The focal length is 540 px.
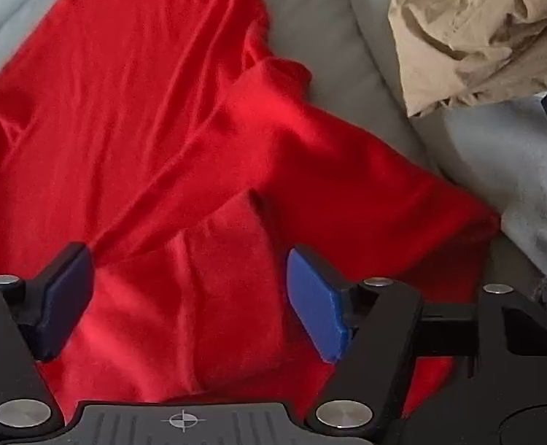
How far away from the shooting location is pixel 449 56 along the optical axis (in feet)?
0.514

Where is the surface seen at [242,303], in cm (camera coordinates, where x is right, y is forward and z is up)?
(-1.3, 23.0, -3.4)

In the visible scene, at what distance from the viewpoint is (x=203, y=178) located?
0.934 ft

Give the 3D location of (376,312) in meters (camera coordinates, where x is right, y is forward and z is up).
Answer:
(0.017, 0.090, -0.015)

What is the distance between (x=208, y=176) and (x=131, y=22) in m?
0.222

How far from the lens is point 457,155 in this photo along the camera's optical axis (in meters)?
0.221

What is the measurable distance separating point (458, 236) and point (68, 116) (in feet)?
1.178

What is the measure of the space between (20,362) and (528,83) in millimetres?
163

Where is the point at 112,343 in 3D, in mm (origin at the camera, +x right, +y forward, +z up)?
(-81, 268, -64)

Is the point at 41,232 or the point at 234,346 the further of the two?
the point at 41,232

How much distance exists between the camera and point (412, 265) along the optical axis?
0.662 ft

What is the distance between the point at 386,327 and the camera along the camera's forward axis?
85 millimetres

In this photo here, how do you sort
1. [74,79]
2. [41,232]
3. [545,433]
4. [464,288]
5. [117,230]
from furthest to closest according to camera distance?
[74,79] > [41,232] > [117,230] > [464,288] > [545,433]

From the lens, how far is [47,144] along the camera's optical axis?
17.89 inches

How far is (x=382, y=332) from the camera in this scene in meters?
0.084

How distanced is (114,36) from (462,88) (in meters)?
0.360

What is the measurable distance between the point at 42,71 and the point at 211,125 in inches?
12.63

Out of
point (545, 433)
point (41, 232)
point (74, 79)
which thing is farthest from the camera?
point (74, 79)

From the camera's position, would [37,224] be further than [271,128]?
Yes

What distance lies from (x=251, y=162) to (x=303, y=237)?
5.2 centimetres

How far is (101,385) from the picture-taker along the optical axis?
0.868ft

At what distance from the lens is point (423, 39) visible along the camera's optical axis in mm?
168

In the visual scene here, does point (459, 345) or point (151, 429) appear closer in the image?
point (151, 429)
